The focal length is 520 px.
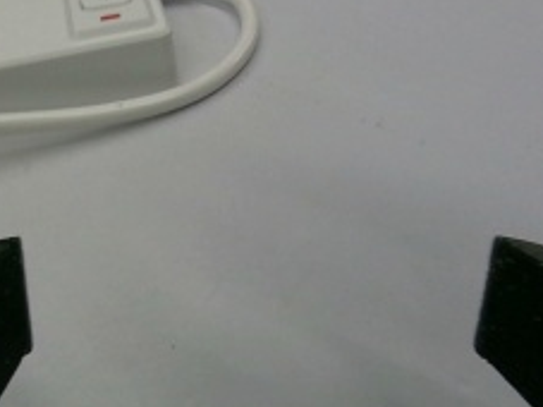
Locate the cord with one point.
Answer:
(60,118)

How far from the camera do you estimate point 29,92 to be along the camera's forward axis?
0.167 meters

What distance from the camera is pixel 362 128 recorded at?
17.9cm

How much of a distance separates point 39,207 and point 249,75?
9.0 centimetres

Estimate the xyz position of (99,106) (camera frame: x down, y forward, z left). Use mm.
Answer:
(-32, 168, 57)

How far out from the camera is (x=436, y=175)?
166mm

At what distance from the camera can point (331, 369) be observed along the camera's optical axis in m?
0.124

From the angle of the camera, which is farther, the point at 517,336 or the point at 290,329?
the point at 290,329

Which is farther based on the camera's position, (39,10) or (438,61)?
(438,61)

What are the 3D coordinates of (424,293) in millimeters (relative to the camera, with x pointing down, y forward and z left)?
(23, 139, -39)

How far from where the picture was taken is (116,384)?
0.385 feet

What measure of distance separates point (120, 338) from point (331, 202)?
2.84 inches

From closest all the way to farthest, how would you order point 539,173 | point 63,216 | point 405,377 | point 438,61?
point 405,377, point 63,216, point 539,173, point 438,61

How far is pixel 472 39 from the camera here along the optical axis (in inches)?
8.44

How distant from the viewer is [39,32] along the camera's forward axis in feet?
0.554

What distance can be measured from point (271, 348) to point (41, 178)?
90 millimetres

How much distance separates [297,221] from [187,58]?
8.8 cm

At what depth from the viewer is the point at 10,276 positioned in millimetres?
82
